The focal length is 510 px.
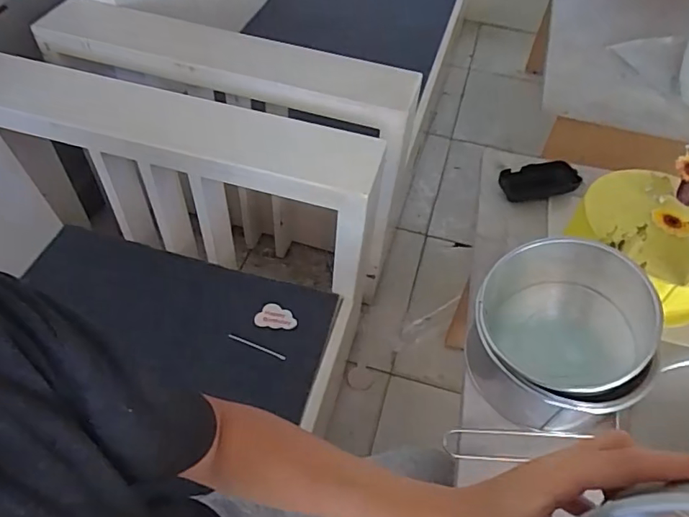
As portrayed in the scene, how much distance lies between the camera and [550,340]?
0.55 m

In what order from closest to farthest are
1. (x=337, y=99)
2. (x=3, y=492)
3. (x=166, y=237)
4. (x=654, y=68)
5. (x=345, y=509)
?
(x=3, y=492) < (x=345, y=509) < (x=337, y=99) < (x=166, y=237) < (x=654, y=68)

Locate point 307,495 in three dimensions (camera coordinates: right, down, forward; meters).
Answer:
(-0.025, 0.155, 0.337)

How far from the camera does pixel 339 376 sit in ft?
3.44

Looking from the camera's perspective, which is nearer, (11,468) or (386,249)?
(11,468)

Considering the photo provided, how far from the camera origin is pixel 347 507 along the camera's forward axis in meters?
0.33

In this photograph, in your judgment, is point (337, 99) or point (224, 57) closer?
point (337, 99)

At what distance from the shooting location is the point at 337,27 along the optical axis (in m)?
1.42

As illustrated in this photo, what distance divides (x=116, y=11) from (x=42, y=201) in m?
0.34

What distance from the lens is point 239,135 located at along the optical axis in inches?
27.73

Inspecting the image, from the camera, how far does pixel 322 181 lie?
0.65 meters

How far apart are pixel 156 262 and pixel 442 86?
125.8cm

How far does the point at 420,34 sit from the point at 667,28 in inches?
22.67

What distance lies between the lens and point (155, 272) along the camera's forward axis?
851 mm

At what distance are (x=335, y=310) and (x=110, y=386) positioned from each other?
1.694 ft

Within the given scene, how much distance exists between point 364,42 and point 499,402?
1.16 meters

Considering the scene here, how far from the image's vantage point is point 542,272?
557 mm

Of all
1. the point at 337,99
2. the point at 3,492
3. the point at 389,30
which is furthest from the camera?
the point at 389,30

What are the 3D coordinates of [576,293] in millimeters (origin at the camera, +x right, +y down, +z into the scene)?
(245, 37, 541)

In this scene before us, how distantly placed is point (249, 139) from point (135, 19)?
1.156 feet

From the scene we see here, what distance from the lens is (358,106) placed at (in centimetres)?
77.9

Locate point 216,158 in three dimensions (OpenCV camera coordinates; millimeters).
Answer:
(-168, -131, 669)
